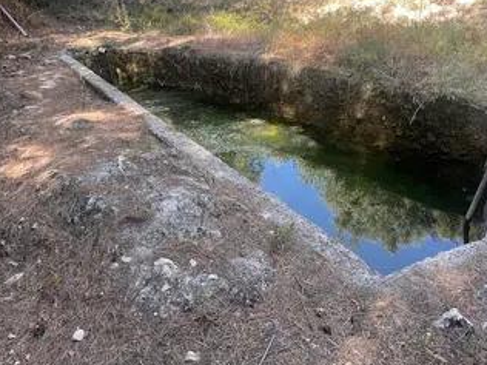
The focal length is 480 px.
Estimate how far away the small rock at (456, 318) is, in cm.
235.4
